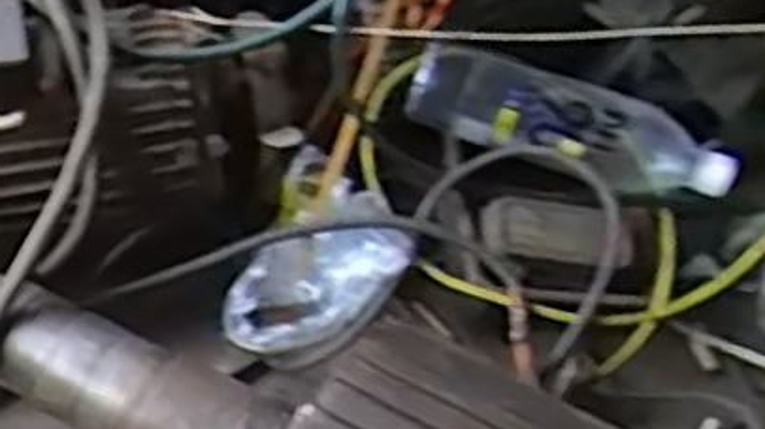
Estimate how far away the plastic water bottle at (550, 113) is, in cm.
86.6
